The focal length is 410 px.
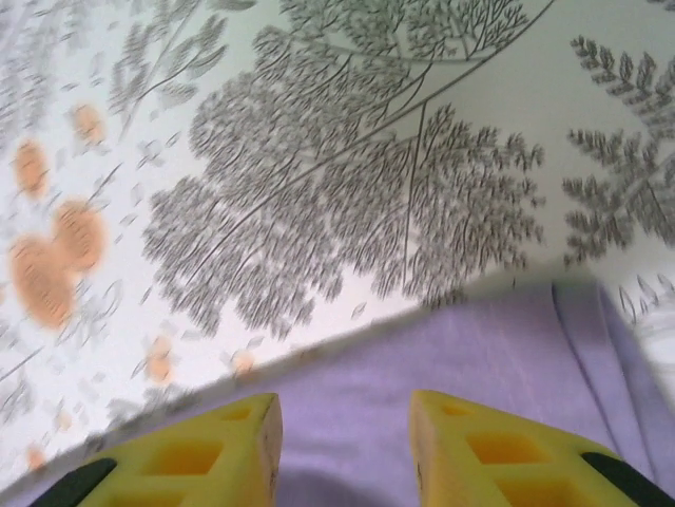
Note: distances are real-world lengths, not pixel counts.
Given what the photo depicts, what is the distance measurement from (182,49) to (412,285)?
110mm

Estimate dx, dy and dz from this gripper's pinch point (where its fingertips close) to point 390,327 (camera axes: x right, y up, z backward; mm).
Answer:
(15, 12, -38)

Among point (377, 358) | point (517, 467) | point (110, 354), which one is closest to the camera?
point (517, 467)

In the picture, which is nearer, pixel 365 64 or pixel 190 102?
pixel 365 64

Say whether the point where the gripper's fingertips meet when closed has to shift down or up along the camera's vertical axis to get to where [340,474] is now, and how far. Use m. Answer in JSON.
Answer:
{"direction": "down", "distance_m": 0.045}

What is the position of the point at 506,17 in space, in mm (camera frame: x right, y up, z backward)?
(41, 58, -100)

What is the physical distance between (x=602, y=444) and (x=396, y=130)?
10.4 centimetres

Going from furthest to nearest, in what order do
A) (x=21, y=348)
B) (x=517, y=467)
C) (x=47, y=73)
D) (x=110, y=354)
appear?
(x=21, y=348)
(x=110, y=354)
(x=47, y=73)
(x=517, y=467)

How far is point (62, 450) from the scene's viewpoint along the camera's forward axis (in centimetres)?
22.6

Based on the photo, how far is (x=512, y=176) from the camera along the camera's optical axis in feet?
0.355

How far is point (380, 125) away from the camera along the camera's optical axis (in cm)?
11.8

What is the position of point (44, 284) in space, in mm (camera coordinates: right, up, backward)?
(-144, -15, -198)

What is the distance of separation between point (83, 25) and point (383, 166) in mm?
128

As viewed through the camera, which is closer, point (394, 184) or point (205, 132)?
point (394, 184)

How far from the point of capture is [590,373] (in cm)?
11.1

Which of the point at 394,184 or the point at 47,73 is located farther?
the point at 47,73

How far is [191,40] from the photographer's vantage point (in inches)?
5.36

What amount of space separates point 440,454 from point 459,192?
70 mm

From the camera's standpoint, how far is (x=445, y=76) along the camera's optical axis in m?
0.109

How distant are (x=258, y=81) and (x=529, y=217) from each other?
0.091 metres

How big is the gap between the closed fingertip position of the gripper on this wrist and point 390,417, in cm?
5.2

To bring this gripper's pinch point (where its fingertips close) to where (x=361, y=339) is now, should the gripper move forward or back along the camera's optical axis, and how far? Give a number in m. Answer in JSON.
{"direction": "forward", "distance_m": 0.044}

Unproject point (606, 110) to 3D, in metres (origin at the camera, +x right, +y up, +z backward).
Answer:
(0.063, 0.034, -0.097)

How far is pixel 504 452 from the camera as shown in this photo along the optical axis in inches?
2.84

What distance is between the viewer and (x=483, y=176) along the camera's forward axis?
11.1 centimetres

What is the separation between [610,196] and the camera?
100 millimetres

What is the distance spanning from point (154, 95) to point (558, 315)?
0.150 m
